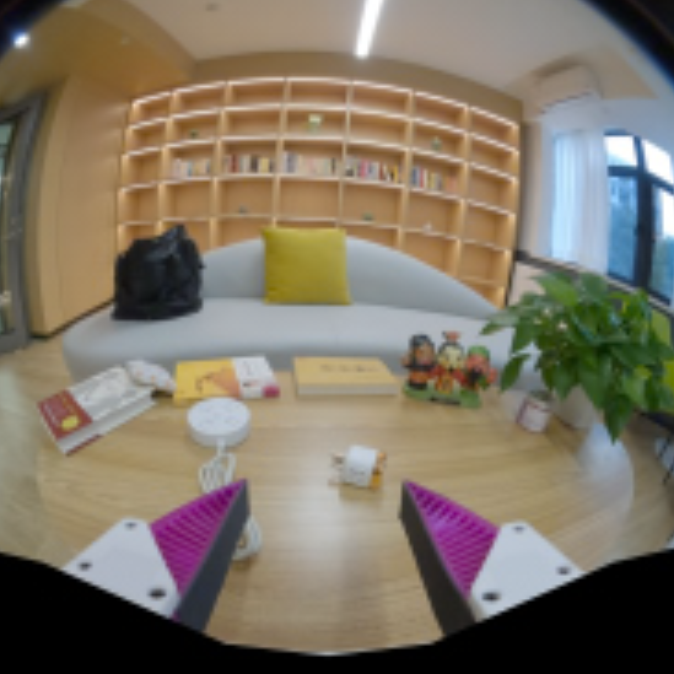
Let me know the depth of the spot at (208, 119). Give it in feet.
approx. 7.4 feet
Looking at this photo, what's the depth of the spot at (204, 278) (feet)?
approx. 4.7 feet
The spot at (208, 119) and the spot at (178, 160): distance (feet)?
approx. 1.6 feet
